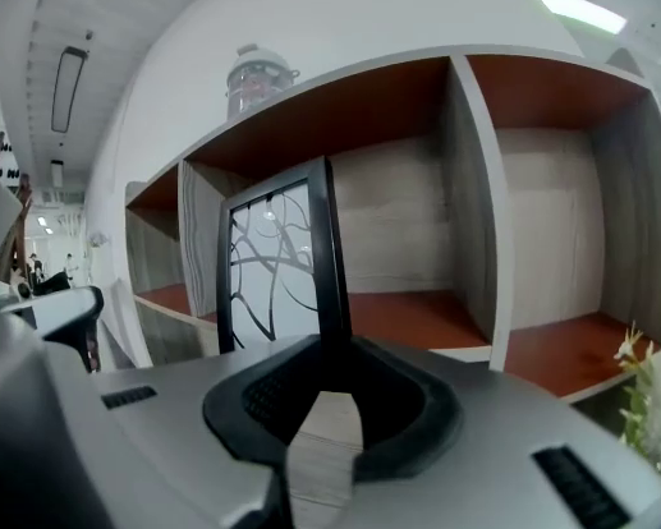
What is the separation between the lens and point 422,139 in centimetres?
20.3

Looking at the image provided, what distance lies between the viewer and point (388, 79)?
0.389ft

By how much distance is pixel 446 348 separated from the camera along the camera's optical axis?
0.122 meters

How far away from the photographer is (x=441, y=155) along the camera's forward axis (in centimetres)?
19.5

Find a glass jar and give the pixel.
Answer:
(257,78)

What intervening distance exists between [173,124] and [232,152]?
48.4 centimetres

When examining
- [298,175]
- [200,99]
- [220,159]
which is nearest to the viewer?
[298,175]

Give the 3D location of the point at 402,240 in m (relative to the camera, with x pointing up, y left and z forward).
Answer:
(0.030, -0.093, 0.238)

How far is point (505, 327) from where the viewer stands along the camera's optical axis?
9.6 cm

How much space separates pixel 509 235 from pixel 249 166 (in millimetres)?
307

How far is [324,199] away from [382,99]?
135 mm

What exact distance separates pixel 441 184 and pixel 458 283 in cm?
12.2

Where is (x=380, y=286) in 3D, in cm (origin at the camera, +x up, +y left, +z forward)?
(-3.1, -6.8, 25.9)

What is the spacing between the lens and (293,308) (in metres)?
0.121

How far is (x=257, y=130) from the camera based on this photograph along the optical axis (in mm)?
179

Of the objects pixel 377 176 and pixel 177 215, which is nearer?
pixel 377 176

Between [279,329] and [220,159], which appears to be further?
[220,159]

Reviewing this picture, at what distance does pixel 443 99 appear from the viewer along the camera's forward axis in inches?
5.27
